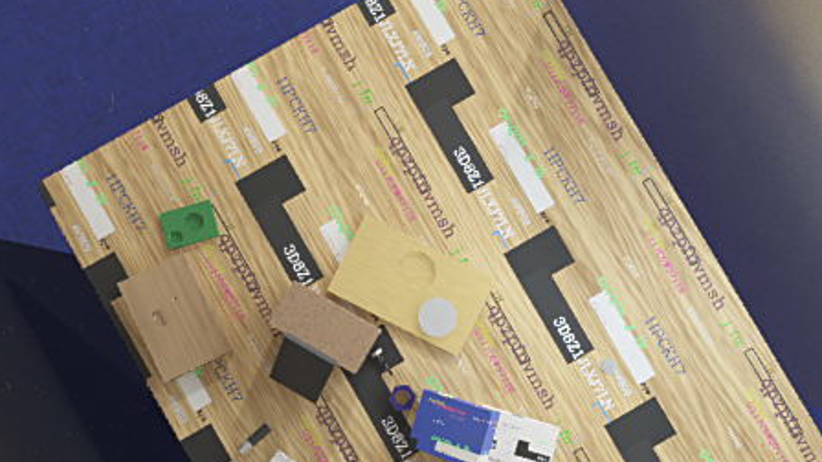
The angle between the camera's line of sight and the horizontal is 84°.
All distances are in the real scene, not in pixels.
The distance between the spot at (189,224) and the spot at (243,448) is 31.0 cm.
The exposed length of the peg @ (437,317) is 0.7 cm.
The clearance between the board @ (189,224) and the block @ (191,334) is 1.1 cm.
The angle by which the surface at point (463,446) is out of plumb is 65°.
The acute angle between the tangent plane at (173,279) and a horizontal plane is 0°.
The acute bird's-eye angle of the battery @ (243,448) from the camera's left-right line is 41°.
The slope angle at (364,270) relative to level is 0°.
